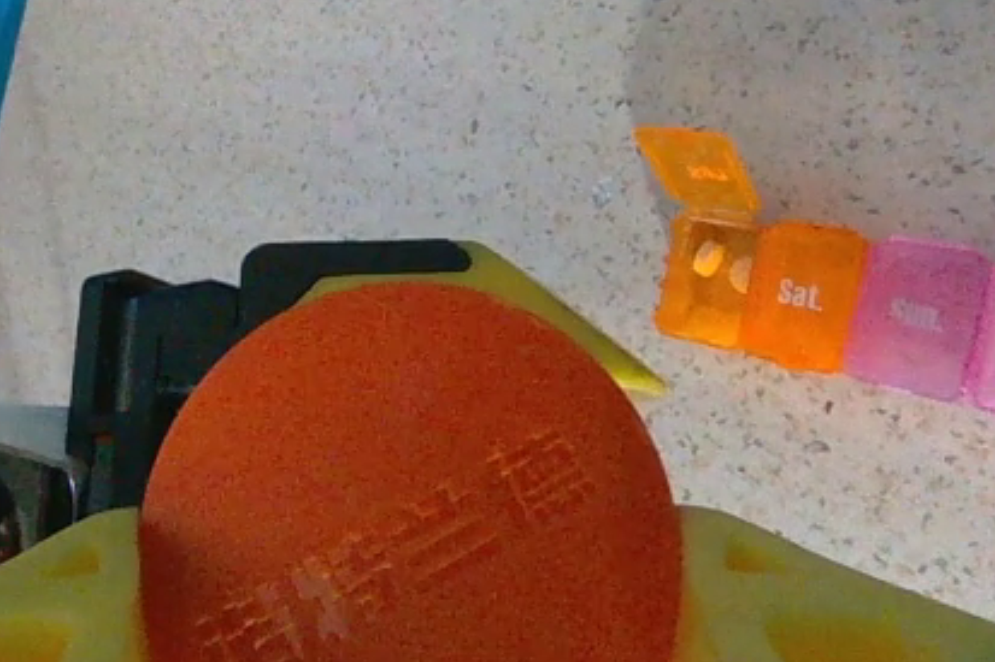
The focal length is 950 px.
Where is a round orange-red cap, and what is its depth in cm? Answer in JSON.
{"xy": [408, 528], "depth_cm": 7.7}
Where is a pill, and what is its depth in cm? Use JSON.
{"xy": [707, 261], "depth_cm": 29.1}
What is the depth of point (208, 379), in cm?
8.4
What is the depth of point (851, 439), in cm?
26.8
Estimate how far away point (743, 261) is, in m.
0.284
